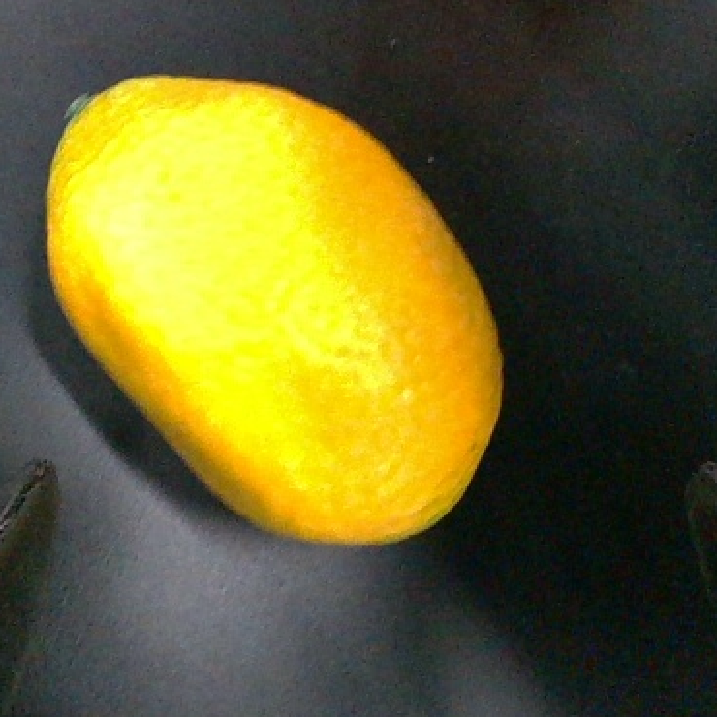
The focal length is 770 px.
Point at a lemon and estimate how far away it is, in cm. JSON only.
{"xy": [258, 274], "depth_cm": 9.4}
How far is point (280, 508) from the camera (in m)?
0.100
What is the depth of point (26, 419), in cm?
12.5
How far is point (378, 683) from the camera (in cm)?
12.9
